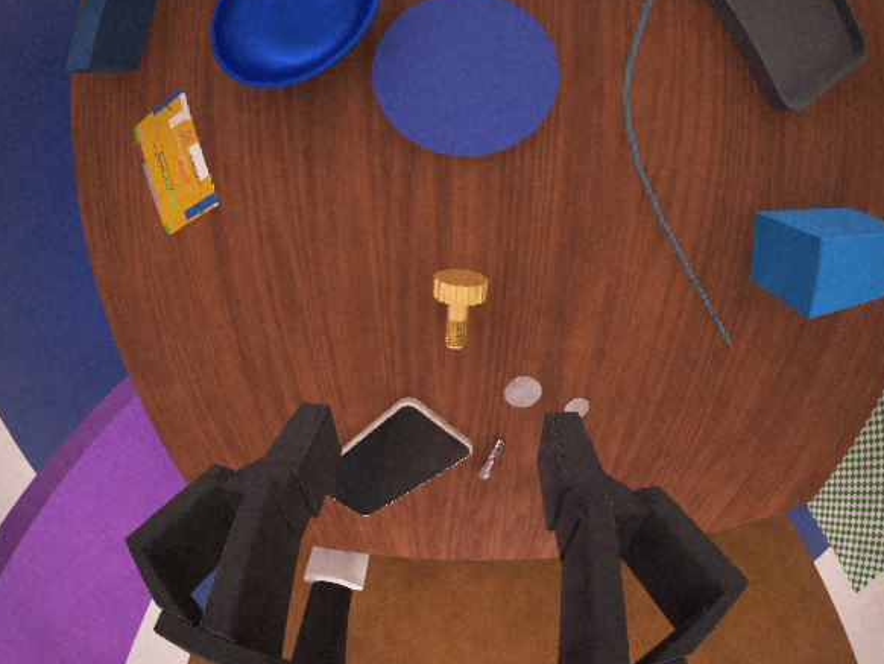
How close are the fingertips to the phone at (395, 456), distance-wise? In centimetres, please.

The fingertips are 16.6 cm from the phone at (395, 456).

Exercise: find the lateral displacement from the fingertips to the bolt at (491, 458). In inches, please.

1.1 in right to line up with the bolt at (491, 458).

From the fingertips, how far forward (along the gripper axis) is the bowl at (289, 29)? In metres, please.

It's 0.104 m.

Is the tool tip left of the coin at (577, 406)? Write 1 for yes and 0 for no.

1

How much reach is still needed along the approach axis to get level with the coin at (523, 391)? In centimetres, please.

About 11.2 cm, forward only.

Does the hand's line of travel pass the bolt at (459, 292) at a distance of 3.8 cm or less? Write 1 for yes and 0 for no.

1

